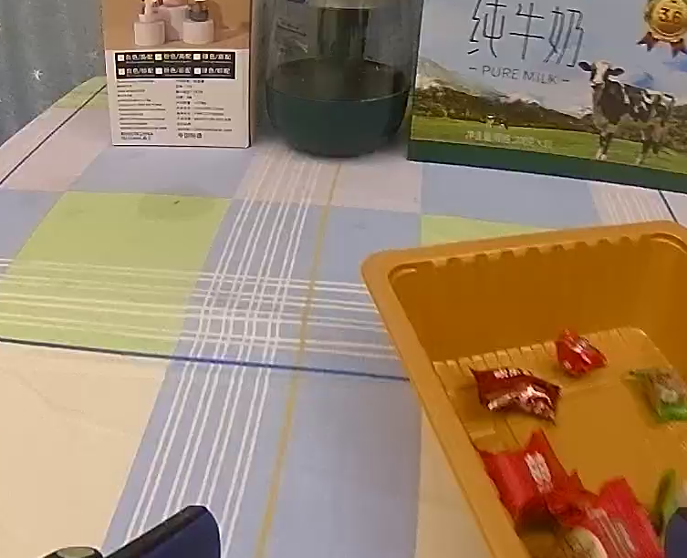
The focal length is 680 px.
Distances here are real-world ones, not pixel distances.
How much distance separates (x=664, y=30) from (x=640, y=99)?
66 mm

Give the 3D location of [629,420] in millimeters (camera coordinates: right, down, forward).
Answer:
(160, 79, 353)

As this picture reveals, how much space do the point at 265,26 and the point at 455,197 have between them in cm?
22.6

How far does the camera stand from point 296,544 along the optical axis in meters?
0.30

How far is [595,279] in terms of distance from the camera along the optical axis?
391 millimetres

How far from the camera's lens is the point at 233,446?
34.2 centimetres

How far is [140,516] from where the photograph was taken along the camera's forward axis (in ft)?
1.01

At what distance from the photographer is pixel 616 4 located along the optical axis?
0.49 m

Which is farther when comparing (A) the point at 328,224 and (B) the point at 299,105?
(B) the point at 299,105

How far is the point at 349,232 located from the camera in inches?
19.62

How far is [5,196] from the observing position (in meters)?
0.54

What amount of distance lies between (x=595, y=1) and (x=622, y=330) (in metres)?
0.27

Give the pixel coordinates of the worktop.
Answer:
(96, 408)

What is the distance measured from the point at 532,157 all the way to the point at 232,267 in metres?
0.28

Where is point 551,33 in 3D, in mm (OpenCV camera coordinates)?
(161, -203, 510)

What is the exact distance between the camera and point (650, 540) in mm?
245

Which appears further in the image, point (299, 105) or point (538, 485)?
point (299, 105)

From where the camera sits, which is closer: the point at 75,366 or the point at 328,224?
the point at 75,366
